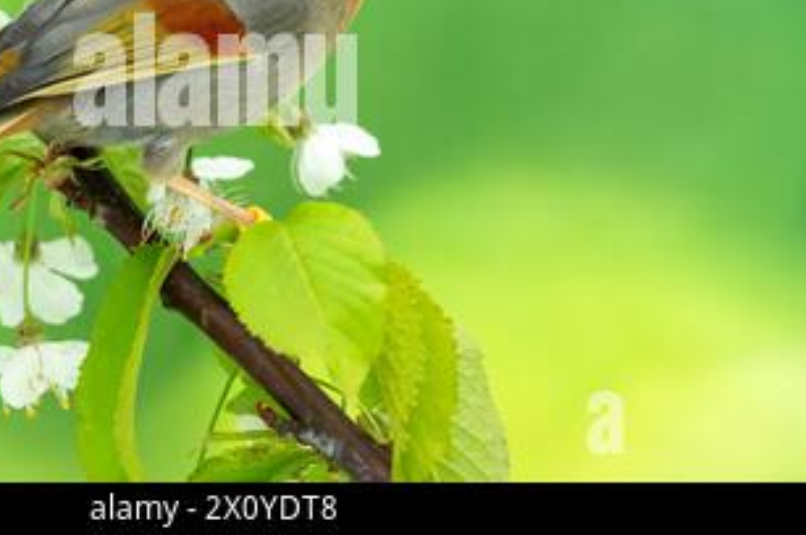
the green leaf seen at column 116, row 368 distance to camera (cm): 45.3
